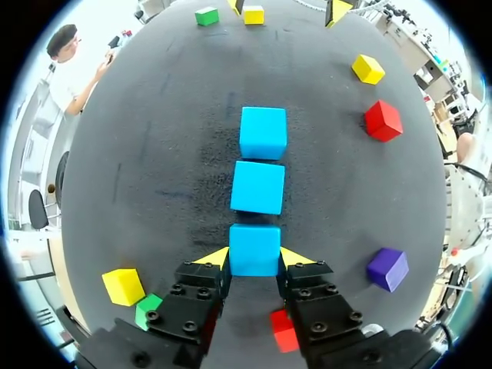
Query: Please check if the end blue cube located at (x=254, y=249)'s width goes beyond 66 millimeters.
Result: No
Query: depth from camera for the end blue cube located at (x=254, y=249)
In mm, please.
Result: 88 millimeters
